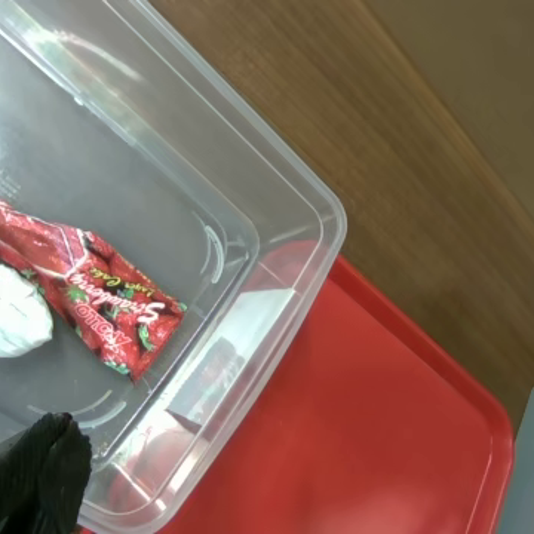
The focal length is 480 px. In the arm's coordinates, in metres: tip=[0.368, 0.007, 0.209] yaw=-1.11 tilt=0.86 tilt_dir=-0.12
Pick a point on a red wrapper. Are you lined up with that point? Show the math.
Red wrapper: at (125, 316)
Where the gripper would land, going straight down: (109, 398)
Offset right in the image ~ 0.002 m
Offset up in the image ~ 0.046 m
Image right, in the arm's axes = (cos(yaw), sin(yaw)) = (cos(-1.11), sin(-1.11)) = (0.445, -0.896)
Image up, in the arm's axes = (-sin(yaw), cos(yaw)) = (0.896, 0.445)
Move = offset right * image right + offset up * image up = 0.002 * (0.445, -0.896) + 0.046 * (0.896, 0.445) = (0.042, 0.019) m
Goal = tip + move = (0.368, 0.007) + (0.042, 0.019) = (0.410, 0.026) m
Distance to move = sqrt(0.042**2 + 0.019**2) = 0.046 m
Lined up (within 0.02 m)? 0.046 >= 0.02, so no
